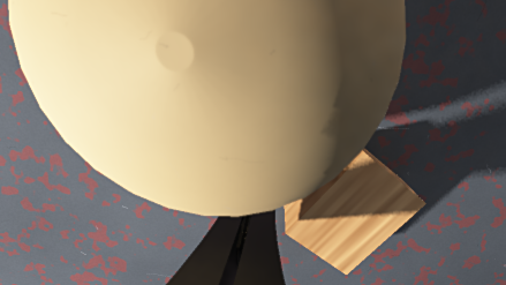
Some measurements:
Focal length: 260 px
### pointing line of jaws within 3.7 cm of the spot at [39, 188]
No.

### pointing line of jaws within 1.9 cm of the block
No.

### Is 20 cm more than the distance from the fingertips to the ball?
Yes.

